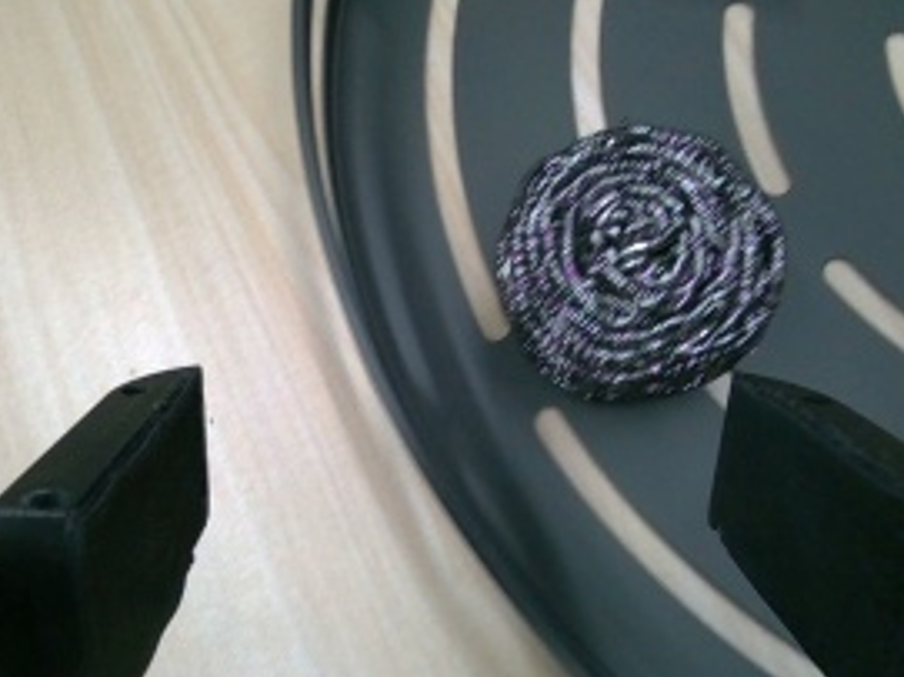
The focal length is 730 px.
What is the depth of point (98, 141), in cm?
21.5
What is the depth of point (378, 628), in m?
0.176
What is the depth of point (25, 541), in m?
0.064
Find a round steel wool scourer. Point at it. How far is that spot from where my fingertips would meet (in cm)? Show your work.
Where the fingertips would meet: pixel (446, 398), depth ≈ 11.2 cm
Round steel wool scourer: pixel (638, 275), depth ≈ 14.6 cm
Ahead = object depth - fingertip depth = 14.6 - 11.2 = 3.4 cm
Right of the fingertips ≈ 4.2 cm
Down from the fingertips ≈ -2.3 cm
Total distance = √(ahead² + right² + down²) = √(3.4² + 4.2² + (-2.3)²) = 5.9 cm
